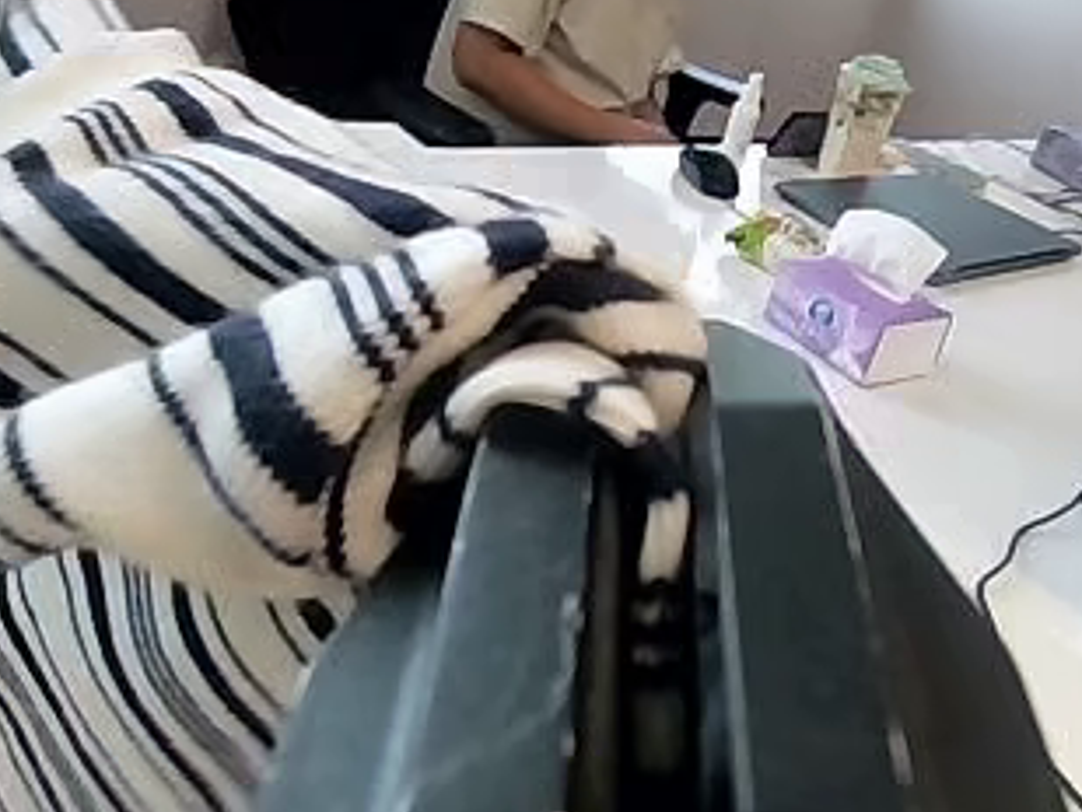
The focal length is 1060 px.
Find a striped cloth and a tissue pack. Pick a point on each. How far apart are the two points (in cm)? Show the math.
Striped cloth: pixel (29, 295), depth ≈ 9.4 cm
Tissue pack: pixel (831, 309), depth ≈ 92.0 cm
Gap across the image ≈ 19.3 cm
Depth gap = 92.0 − 9.4 = 82.6 cm
Straight-line distance = √(gap across the image² + depth gap²) = √(19.3² + 82.6²) = 84.8 cm
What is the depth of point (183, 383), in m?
0.070
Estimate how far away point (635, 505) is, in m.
0.066
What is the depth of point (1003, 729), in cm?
6.2
